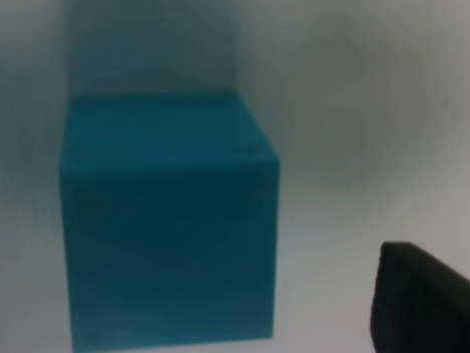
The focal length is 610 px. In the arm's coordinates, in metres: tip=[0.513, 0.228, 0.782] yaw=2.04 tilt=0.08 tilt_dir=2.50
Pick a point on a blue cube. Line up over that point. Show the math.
Blue cube: pixel (170, 223)
Spot straight below the gripper: (181, 263)
Gap right in the picture ~ -0.003 m
Gap up in the picture ~ 0.015 m
Picture right, in the arm's axes = (cos(yaw), sin(yaw)) = (cos(2.04), sin(2.04)) = (-0.452, 0.892)
Picture up, in the arm's axes = (-sin(yaw), cos(yaw)) = (-0.892, -0.452)
Move = gap right * picture right + gap up * picture up = -0.003 * (-0.452, 0.892) + 0.015 * (-0.892, -0.452) = (-0.012, -0.009) m
Target = tip + move = (0.513, 0.228) + (-0.012, -0.009) = (0.501, 0.219) m
Distance to move = sqrt((-0.012)**2 + (-0.009)**2) = 0.015 m
Already lined up (within 0.02 m)? 0.015 < 0.02, so yes
